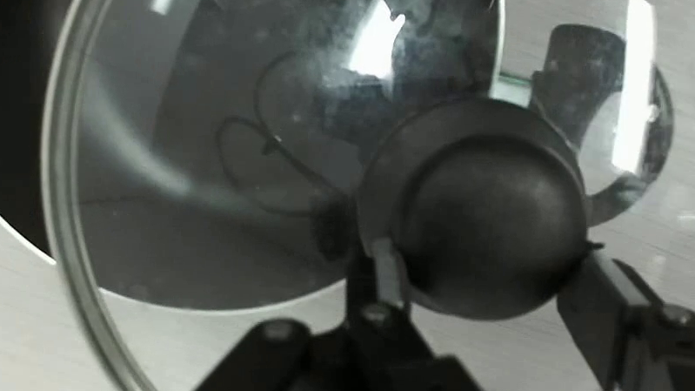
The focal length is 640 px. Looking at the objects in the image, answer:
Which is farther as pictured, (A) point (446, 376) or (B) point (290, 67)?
(B) point (290, 67)

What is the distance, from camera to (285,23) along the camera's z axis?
0.635ft

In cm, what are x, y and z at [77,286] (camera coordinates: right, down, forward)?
(-8.9, 3.0, 21.2)

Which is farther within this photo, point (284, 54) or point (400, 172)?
point (284, 54)

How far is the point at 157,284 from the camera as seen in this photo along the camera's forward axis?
8.81 inches

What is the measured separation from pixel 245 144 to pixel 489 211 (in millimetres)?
89

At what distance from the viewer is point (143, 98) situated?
0.205 meters

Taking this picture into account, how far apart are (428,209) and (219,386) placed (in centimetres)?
7.0

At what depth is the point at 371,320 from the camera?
0.124m

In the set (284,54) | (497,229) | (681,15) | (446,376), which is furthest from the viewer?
(681,15)

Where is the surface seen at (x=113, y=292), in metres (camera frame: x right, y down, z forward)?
(-0.080, 0.033, 0.220)

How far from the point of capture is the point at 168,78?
203mm

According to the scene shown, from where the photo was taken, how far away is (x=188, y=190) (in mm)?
214

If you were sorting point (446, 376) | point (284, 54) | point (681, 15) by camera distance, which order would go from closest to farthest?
point (446, 376), point (284, 54), point (681, 15)

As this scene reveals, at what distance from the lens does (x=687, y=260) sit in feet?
1.249

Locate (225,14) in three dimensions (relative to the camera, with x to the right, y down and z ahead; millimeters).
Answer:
(-37, -55, 195)

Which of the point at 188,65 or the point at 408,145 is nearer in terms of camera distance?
the point at 408,145

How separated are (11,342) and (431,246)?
0.395 m

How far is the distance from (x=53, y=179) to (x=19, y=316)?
0.921 feet

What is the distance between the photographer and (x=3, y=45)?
1.006ft

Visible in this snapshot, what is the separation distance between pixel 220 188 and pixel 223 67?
0.040 m

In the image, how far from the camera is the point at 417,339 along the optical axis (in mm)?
118

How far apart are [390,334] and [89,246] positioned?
135 millimetres
